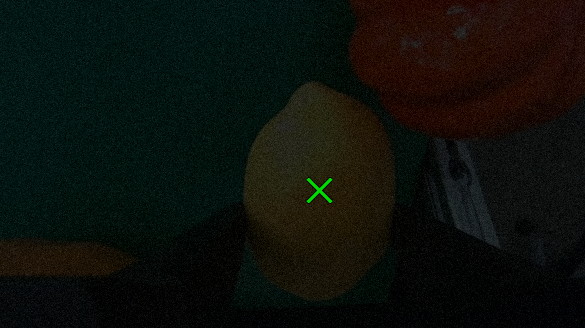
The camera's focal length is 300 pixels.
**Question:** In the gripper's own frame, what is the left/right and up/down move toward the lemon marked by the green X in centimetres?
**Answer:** 0.3cm left, 2.0cm up

